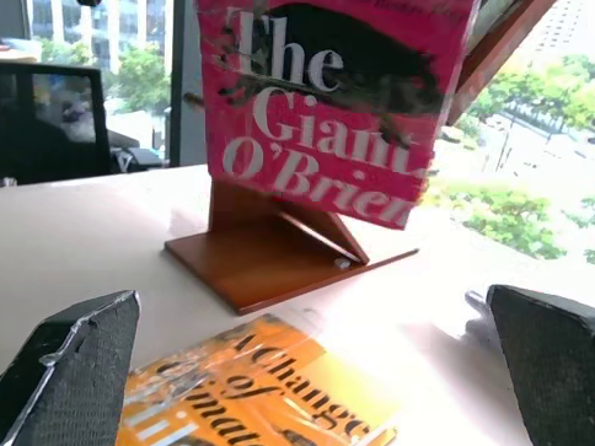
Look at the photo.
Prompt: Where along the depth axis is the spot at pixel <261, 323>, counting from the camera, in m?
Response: About 0.395m

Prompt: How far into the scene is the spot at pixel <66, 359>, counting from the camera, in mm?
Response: About 65mm

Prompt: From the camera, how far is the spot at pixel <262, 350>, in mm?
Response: About 361mm

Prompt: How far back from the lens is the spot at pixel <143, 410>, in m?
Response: About 0.292m

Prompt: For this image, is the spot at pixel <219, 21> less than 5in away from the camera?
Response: No

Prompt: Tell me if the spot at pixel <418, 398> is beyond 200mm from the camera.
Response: Yes

